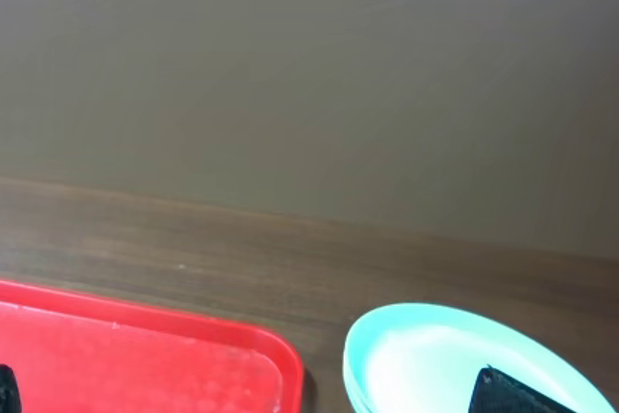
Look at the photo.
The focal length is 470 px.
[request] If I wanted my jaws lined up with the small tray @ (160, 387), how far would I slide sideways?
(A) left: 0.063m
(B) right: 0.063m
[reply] (A) left: 0.063m
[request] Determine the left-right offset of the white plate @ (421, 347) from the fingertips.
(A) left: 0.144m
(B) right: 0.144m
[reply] (B) right: 0.144m
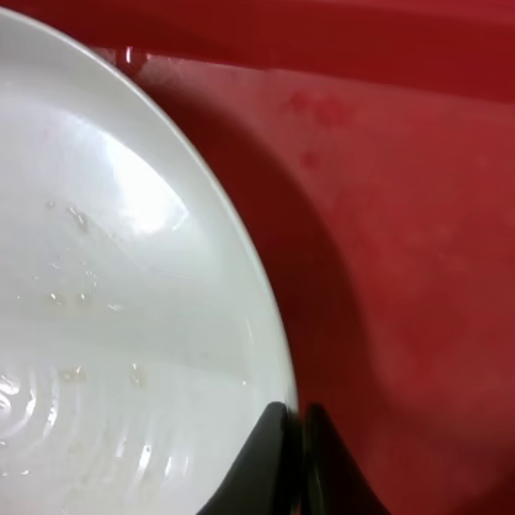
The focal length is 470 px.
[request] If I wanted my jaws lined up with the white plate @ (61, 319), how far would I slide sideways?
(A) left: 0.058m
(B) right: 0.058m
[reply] (A) left: 0.058m
